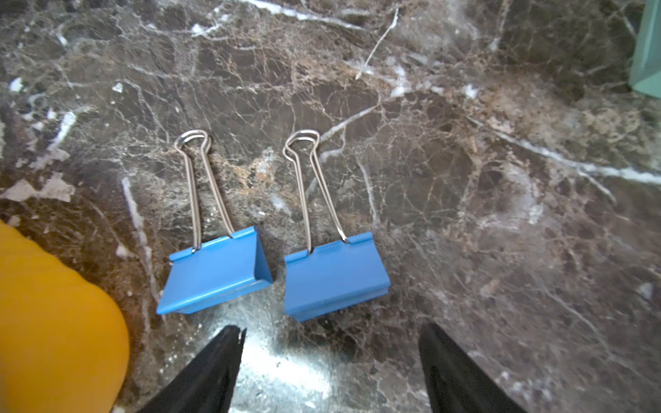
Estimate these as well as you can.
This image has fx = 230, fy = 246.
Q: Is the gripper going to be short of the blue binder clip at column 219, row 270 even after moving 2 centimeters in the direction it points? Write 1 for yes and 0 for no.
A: 1
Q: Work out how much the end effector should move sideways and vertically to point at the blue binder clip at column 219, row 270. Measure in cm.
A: left by 5.8 centimeters and up by 0.5 centimeters
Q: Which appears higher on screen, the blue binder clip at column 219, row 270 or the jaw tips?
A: the blue binder clip at column 219, row 270
